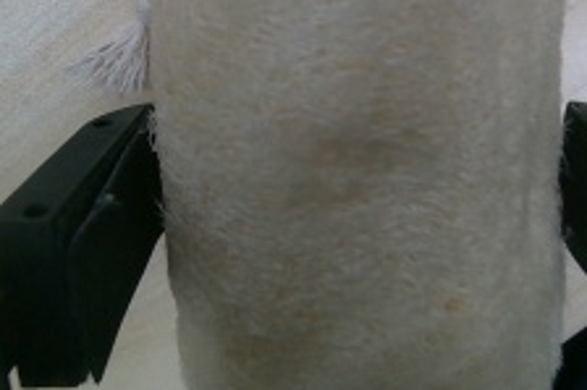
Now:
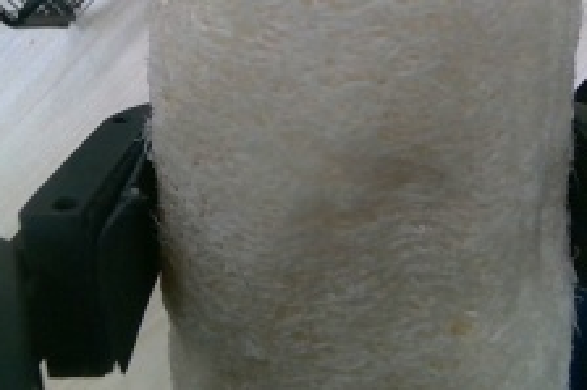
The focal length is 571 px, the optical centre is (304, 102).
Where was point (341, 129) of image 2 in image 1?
moved
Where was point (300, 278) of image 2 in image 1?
moved
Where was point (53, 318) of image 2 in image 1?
on the gripper
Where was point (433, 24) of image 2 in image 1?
moved
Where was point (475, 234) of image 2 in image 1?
moved
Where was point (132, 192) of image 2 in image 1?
on the gripper
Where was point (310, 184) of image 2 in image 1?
moved
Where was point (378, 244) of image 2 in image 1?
moved
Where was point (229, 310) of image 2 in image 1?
moved
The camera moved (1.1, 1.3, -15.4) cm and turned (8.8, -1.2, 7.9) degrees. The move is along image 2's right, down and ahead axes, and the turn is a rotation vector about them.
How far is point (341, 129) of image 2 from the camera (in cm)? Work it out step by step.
Same point in image 1: it moved, so can't triangulate
Depth by eye: about 6.6 cm
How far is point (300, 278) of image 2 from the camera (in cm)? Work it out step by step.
Same point in image 1: it moved, so can't triangulate
Depth by eye: about 7.1 cm
